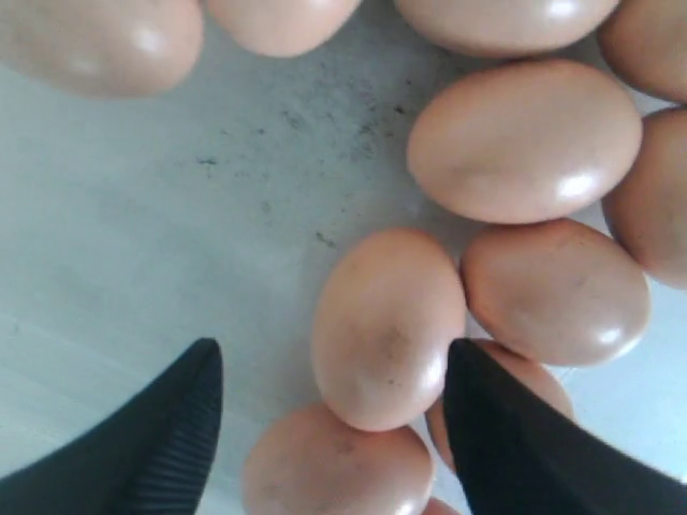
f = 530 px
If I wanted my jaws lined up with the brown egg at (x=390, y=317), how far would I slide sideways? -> 1.3 cm right or so.
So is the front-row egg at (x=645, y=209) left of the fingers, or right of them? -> Right, judging by the image.
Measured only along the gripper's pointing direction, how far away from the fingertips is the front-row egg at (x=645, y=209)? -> About 3.9 cm.
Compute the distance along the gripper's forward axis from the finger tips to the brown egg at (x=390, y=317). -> Approx. 1.9 cm.
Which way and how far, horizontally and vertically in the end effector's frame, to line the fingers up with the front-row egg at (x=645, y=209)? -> Move 8.5 cm right and 2.7 cm up.
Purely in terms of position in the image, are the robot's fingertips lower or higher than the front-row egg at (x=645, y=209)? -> In the image, the robot's fingertips appear lower than the front-row egg at (x=645, y=209).
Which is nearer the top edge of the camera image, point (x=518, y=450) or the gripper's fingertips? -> The gripper's fingertips are closer to the top edge than point (x=518, y=450).
